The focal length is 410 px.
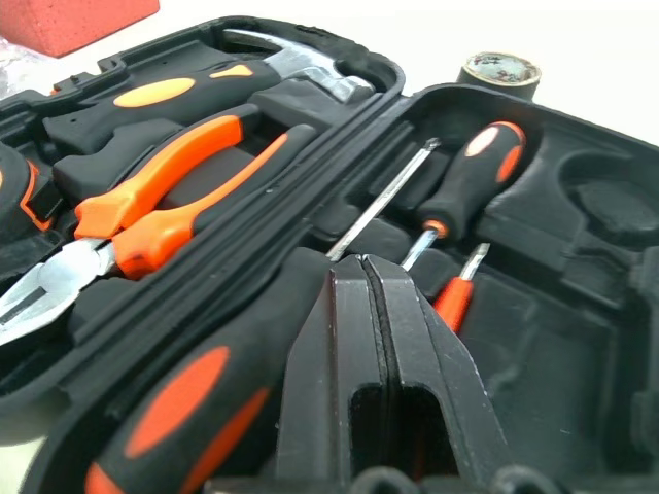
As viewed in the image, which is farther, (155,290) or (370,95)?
(370,95)

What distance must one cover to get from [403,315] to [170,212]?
0.352 feet

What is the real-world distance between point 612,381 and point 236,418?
119 mm

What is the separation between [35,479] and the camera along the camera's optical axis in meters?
0.09

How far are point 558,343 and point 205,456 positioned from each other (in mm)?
118

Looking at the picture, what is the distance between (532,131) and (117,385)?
0.687 feet

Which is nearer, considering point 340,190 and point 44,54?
point 340,190

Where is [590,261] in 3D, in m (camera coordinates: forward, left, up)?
(0.155, -0.100, -0.005)

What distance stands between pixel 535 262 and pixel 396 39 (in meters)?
0.25

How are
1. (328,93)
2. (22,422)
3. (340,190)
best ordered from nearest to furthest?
(22,422) → (340,190) → (328,93)

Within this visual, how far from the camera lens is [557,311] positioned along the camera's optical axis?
148mm

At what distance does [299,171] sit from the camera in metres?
0.16

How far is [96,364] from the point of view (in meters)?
0.11

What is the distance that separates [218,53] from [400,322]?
0.752 ft

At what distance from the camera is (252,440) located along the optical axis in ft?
0.36

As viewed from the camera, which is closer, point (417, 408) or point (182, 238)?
point (417, 408)

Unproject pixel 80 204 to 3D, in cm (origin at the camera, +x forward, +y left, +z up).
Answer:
(14.9, 9.1, 1.6)

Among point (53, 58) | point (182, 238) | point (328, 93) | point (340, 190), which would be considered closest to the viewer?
point (182, 238)

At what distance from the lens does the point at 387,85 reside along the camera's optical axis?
22.3 centimetres

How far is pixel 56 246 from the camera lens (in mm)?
144

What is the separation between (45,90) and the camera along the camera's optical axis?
0.24 m

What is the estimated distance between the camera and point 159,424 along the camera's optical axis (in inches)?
3.92

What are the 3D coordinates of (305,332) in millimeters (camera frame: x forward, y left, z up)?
(67, 4, -14)
